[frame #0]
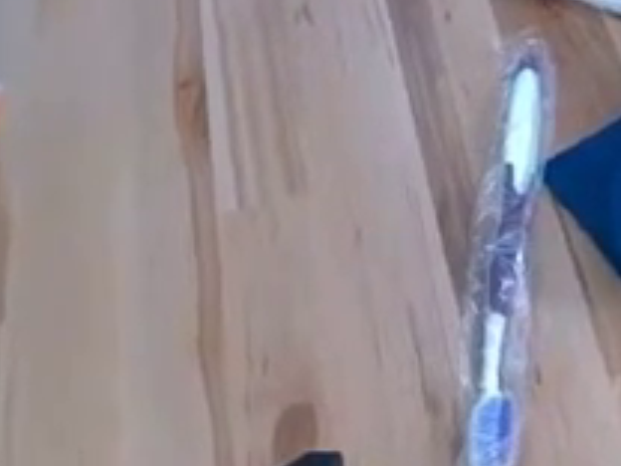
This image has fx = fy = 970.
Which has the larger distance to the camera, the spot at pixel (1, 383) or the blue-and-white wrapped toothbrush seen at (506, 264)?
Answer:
spot at pixel (1, 383)
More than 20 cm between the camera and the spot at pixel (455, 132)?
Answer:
Yes
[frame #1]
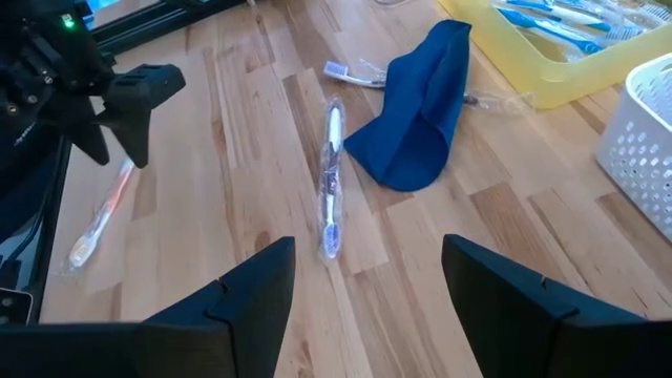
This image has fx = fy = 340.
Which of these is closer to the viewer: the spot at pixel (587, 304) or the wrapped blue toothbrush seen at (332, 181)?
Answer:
spot at pixel (587, 304)
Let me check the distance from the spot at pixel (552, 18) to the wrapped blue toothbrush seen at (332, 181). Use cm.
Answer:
29.3
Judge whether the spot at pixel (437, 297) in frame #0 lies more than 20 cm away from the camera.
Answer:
Yes
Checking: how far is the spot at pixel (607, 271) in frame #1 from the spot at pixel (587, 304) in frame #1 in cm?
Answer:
25.4
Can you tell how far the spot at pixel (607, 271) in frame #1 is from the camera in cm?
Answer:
25.7
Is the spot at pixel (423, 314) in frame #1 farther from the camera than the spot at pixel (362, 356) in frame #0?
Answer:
No
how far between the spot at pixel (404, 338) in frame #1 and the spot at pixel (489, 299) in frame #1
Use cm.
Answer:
21.0
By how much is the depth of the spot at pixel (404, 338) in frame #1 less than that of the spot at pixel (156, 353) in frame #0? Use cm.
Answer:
11.6
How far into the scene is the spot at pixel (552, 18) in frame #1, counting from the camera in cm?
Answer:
36.1
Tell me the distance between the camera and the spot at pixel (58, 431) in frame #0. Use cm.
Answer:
37.7
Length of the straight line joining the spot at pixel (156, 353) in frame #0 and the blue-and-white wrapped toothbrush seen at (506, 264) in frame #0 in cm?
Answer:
13.9
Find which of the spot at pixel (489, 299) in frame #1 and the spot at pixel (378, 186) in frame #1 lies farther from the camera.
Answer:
spot at pixel (378, 186) in frame #1
